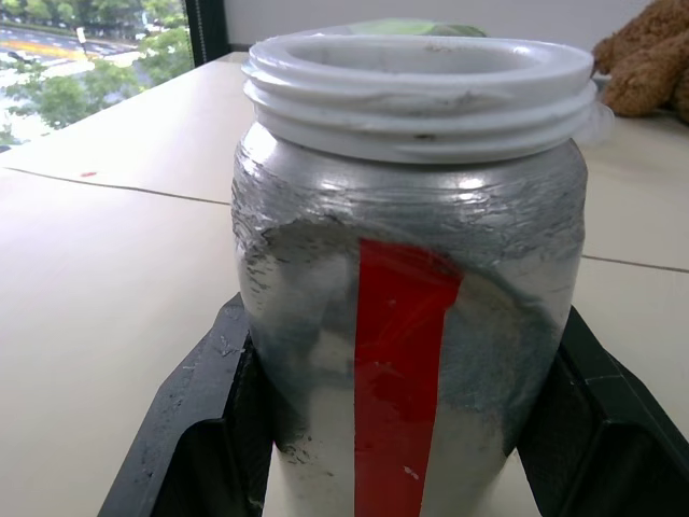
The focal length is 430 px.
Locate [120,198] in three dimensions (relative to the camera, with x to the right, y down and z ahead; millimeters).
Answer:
(-122, -34, 229)

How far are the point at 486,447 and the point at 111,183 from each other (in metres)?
0.248

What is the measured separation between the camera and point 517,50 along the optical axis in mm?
71

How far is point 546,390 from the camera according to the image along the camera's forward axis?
0.220 feet

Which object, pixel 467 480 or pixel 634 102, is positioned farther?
pixel 634 102

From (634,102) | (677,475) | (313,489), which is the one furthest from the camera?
(634,102)

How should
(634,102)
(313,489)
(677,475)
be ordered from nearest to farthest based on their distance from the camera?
1. (677,475)
2. (313,489)
3. (634,102)

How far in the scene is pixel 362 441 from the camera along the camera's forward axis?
6.3cm

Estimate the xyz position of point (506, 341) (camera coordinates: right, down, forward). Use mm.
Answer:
(22, 11, 57)

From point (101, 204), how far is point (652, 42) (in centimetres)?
44.5

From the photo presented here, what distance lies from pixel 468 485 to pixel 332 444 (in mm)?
25

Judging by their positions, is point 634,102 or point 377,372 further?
point 634,102

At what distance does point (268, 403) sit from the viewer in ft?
0.236

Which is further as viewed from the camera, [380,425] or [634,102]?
[634,102]

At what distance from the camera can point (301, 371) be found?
0.200ft

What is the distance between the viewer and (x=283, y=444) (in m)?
0.073

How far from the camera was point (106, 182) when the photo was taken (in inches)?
9.59

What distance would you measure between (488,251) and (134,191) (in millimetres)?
234

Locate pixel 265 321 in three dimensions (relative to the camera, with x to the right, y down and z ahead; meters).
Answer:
(-0.011, 0.009, 0.061)

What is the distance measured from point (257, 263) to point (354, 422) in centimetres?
2.7

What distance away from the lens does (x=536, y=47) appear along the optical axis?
70mm

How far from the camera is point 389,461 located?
0.211ft

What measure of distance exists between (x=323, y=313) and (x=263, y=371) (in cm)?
2.0
